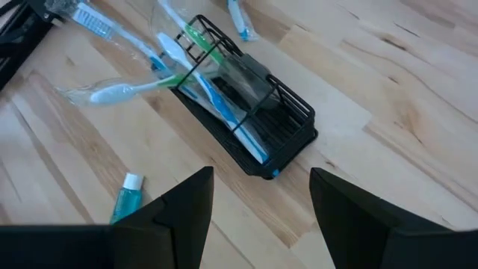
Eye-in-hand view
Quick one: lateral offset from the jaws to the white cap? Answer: Looks like 15.2cm left.
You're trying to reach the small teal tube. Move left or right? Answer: Left, as far as I can tell.
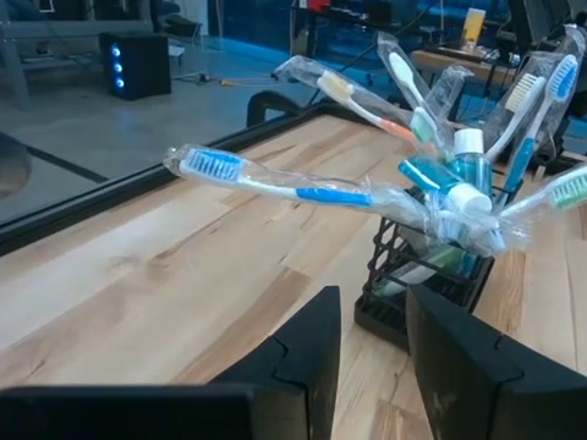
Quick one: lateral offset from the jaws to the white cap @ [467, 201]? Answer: Looks like 5.7cm right.
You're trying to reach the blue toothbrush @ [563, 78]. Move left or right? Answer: Right, as far as I can tell.
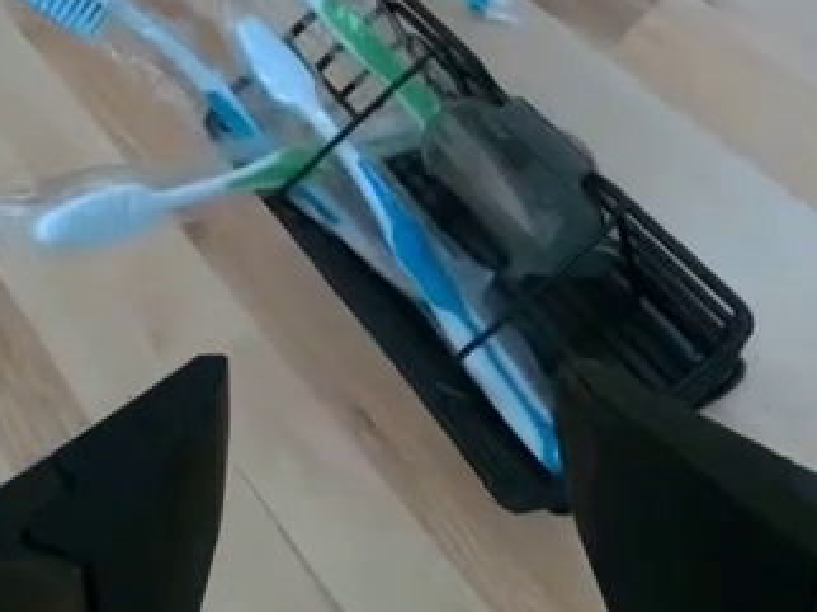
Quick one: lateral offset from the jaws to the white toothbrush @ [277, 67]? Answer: Looks like 2.2cm left.
